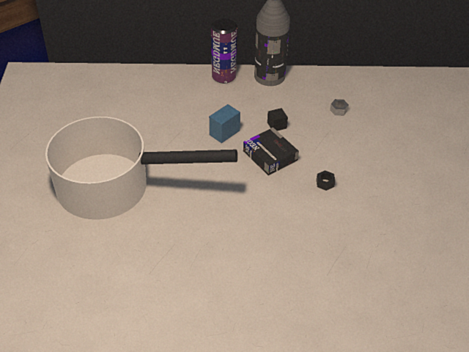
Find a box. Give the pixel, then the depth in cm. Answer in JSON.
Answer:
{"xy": [270, 151], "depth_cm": 132.7}

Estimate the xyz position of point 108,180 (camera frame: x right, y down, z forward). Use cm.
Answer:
(-21.1, 0.8, 117.4)

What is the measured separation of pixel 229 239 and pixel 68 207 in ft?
0.955

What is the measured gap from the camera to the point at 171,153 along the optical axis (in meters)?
1.208

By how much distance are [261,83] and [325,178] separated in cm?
30.4

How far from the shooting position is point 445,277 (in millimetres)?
1162

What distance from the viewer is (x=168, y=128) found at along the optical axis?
4.621 feet

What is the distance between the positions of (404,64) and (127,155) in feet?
3.136

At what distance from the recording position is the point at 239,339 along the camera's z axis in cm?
107.6

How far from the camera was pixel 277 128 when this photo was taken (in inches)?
55.23

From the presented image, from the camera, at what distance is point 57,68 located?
154.1 cm

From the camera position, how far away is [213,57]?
1.471 metres

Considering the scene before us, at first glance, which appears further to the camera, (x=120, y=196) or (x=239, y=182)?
(x=239, y=182)

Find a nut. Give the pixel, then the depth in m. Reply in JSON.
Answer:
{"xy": [339, 107], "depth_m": 1.461}

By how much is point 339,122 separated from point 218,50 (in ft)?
0.950

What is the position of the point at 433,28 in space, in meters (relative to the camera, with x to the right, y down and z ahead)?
(0.530, -0.391, 1.870)

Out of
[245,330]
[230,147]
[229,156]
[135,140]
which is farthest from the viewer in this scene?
[230,147]

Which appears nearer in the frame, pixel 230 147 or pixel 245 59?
pixel 230 147

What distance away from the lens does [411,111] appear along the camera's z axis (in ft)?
4.777
